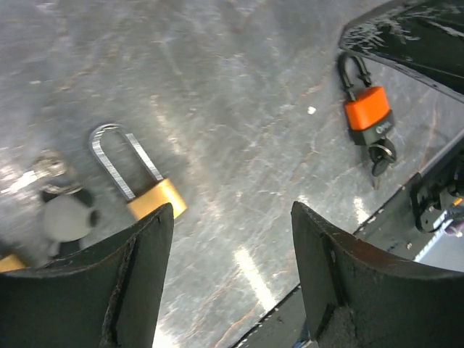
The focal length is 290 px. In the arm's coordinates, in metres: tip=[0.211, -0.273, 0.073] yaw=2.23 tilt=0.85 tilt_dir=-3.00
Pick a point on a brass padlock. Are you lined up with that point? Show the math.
Brass padlock: pixel (163, 193)
Where the gripper would land if lowered vertically: (190, 188)
Gap right in the image: about -0.023 m
Gap up in the image: about 0.001 m
Image right, in the arm's axes = (cos(yaw), sin(yaw)) = (cos(2.23), sin(2.23)) = (-0.612, 0.790)
Image up, in the arm's axes = (-sin(yaw), cos(yaw)) = (-0.790, -0.612)
Move = gap right * image right + gap up * image up = -0.023 * (-0.612, 0.790) + 0.001 * (-0.790, -0.612) = (0.013, -0.019) m
Goal = tip + move = (0.211, -0.273) + (0.013, -0.019) = (0.224, -0.292) m
Distance to move = sqrt(0.013^2 + (-0.019)^2) = 0.023 m
Lined up (within 0.02 m)? 0.023 >= 0.02, so no
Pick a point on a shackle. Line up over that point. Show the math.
Shackle: pixel (96, 137)
Where the gripper would land if lowered vertically: (190, 188)
Gap right in the image: about -0.059 m
Gap up in the image: about 0.038 m
Image right, in the arm's axes = (cos(yaw), sin(yaw)) = (cos(2.23), sin(2.23)) = (-0.612, 0.790)
Image up, in the arm's axes = (-sin(yaw), cos(yaw)) = (-0.790, -0.612)
Move = gap right * image right + gap up * image up = -0.059 * (-0.612, 0.790) + 0.038 * (-0.790, -0.612) = (0.006, -0.070) m
Goal = tip + move = (0.211, -0.273) + (0.006, -0.070) = (0.217, -0.343) m
Distance to move = sqrt(0.006^2 + (-0.070)^2) = 0.070 m
Already lined up (within 0.02 m)? 0.070 >= 0.02, so no
